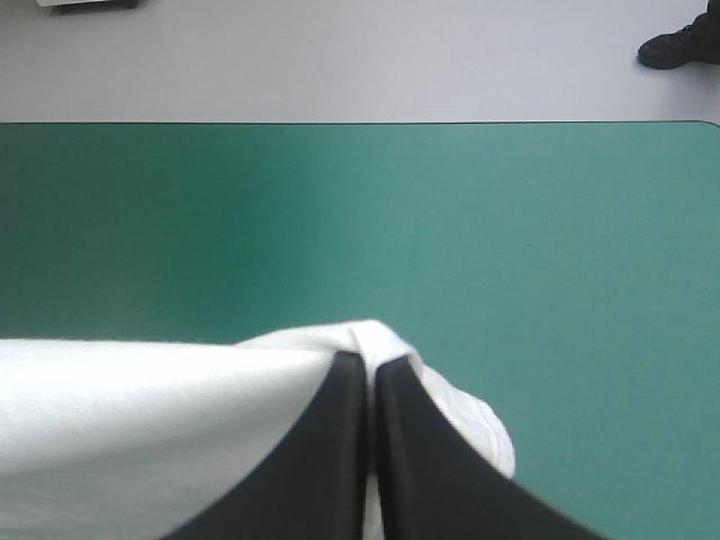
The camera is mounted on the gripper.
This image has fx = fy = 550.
Ranking the point at [183, 322] and the point at [619, 430] by depth, the farther comes out as the point at [183, 322].
Ranking the point at [552, 464] and the point at [36, 185] by depth, the farther comes out as the point at [36, 185].
Ranking the point at [667, 383] and the point at [90, 299] by depth, the farther comes out as the point at [90, 299].
